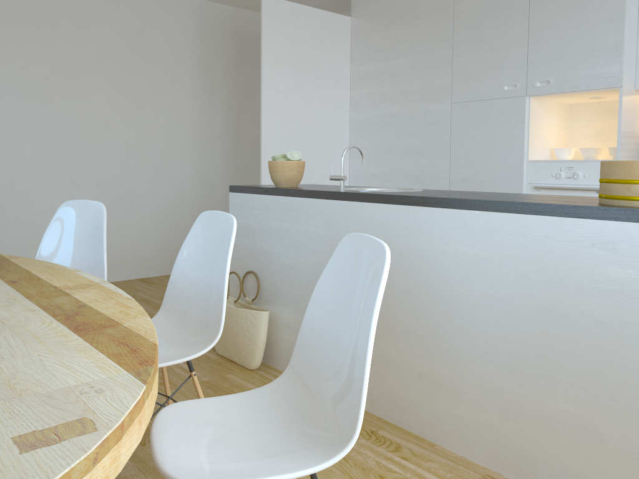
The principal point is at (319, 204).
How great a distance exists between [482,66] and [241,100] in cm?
273

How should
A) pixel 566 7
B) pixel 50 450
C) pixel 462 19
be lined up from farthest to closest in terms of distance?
pixel 462 19, pixel 566 7, pixel 50 450

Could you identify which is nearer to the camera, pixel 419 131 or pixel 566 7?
pixel 566 7

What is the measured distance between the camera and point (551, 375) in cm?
176

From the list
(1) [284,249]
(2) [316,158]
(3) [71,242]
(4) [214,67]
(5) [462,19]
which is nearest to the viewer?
(3) [71,242]

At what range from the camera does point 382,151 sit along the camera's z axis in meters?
4.71

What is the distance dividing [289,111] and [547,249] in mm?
3085

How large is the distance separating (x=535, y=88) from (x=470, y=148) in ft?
2.03

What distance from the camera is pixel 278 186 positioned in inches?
119

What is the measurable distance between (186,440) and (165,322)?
85 centimetres

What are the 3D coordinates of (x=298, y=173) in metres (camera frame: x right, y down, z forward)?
(-0.11, -0.17, 2.99)

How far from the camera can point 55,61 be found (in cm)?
461

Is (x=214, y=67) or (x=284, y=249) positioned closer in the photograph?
(x=284, y=249)

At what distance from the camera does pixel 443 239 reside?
2061 millimetres

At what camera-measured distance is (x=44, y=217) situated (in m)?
4.63

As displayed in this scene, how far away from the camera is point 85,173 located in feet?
15.8

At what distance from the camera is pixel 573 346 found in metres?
1.71

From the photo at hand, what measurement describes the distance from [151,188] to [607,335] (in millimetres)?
4375

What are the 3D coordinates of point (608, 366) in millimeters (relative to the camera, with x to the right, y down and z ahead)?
(852, 478, 1631)

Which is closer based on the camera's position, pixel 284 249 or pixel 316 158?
pixel 284 249

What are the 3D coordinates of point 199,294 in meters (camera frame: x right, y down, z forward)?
(-0.42, 0.32, 1.95)

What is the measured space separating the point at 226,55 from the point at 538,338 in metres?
4.65

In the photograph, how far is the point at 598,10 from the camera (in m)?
3.33
